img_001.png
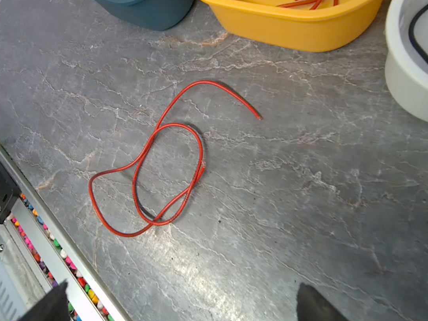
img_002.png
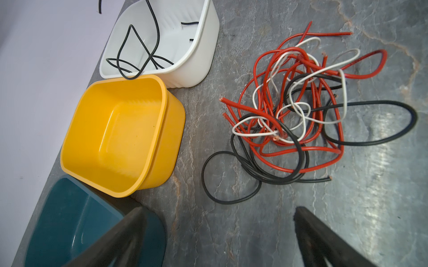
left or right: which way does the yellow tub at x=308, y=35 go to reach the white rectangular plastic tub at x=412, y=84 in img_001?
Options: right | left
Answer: right
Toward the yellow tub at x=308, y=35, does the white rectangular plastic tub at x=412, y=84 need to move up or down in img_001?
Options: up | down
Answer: up
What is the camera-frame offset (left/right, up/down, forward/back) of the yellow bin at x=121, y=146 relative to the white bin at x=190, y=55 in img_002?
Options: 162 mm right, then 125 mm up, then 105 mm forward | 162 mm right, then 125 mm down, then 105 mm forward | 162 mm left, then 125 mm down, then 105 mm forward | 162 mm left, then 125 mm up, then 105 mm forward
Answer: 162 mm left, then 125 mm down, then 105 mm forward
